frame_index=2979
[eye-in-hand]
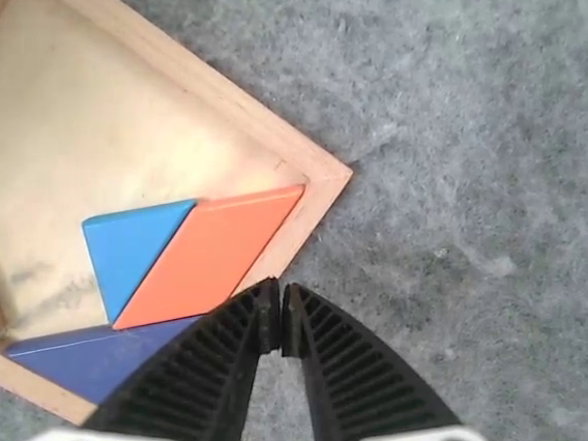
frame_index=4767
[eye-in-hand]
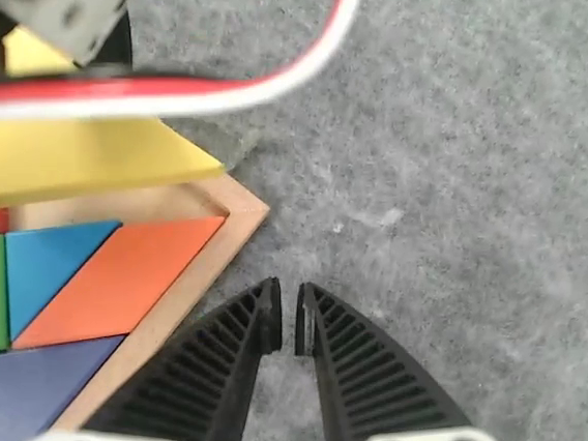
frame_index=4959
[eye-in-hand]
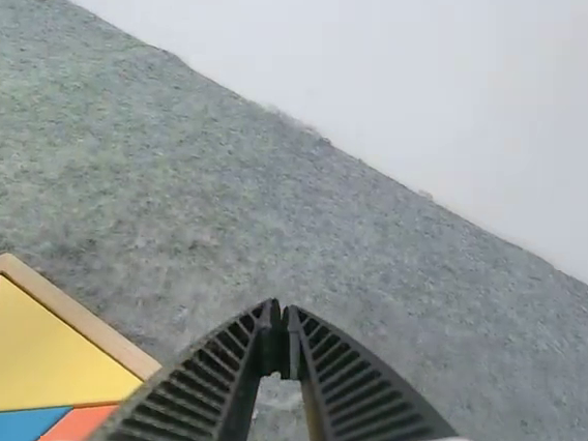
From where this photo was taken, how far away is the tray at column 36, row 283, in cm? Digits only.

22.7

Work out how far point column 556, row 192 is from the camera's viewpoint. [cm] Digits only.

42.5

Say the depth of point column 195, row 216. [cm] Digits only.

29.8

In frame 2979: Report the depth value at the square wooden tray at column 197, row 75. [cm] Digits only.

14.6

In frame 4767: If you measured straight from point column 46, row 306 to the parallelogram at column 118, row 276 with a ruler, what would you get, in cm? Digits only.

2.2

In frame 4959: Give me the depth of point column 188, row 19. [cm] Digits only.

50.0

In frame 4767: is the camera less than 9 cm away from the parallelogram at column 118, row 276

No.

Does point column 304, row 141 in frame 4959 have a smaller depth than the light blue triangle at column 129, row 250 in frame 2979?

No.

